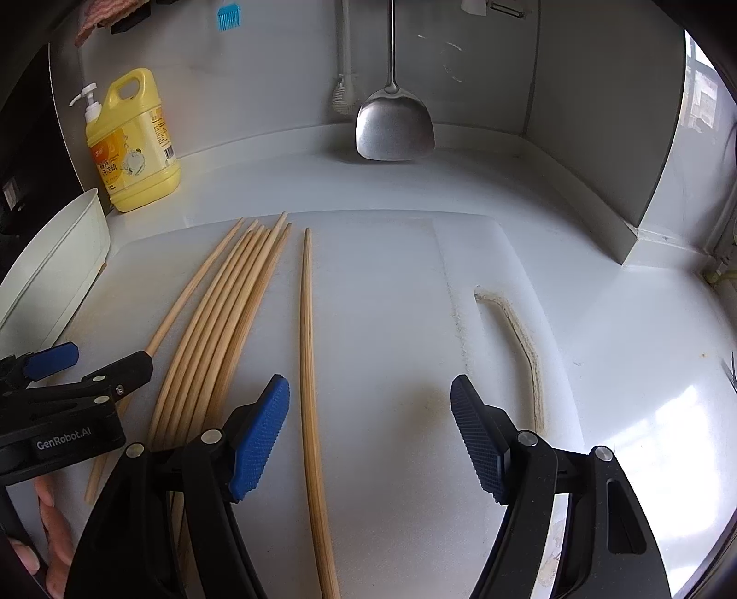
depth of the steel spatula at pixel 394,124
(Unit: mm) 280 millimeters
Looking at this photo, what's the depth of the white cutting board at pixel 391,299? (Unit: mm) 161 millimeters
Would you say the spot at pixel 338,349 is behind the spot at pixel 555,155, depth-wise, from the camera's view? Answer yes or no. no
i need the depth for the spot at pixel 442,390
(Unit: mm) 126 millimeters
Depth of the spot at pixel 291,237 from the viewer? (Unit: mm) 201 millimeters
Please estimate how far the steel spatula at pixel 394,124 lies from the white cutting board at pixel 391,299. (Unit: mm) 246 millimeters
Depth comparison between the spot at pixel 176,406 and the spot at pixel 450,269: which is farther? the spot at pixel 450,269
What is the depth value of the spot at pixel 273,240? (Unit: mm) 193 millimeters
